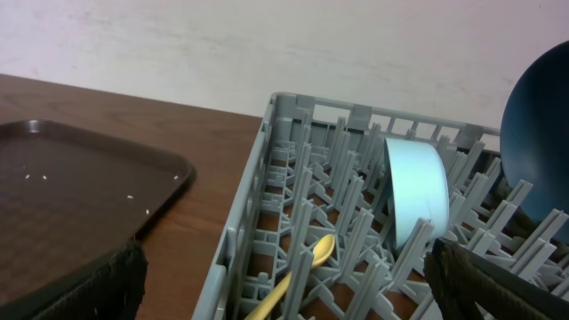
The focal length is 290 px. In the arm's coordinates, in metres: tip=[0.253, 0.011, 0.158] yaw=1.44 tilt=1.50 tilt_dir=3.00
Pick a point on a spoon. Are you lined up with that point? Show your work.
Spoon: at (323, 249)
Going straight down, the gripper lands: below the image
Gap right in the image: about 0.053 m
Gap up in the image: about 0.133 m
Image right, in the arm's axes = (cos(yaw), sin(yaw)) = (cos(1.44), sin(1.44)) = (0.130, 0.991)
Image up, in the arm's axes = (-sin(yaw), cos(yaw)) = (-0.991, 0.130)
Move = gap right * image right + gap up * image up = 0.053 * (0.130, 0.991) + 0.133 * (-0.991, 0.130) = (-0.125, 0.070) m
Goal = tip + move = (0.253, 0.011) + (-0.125, 0.070) = (0.128, 0.081) m
Distance to move = sqrt((-0.125)^2 + 0.070^2) = 0.143 m
Lined up (within 0.02 m)? 0.143 >= 0.02, so no
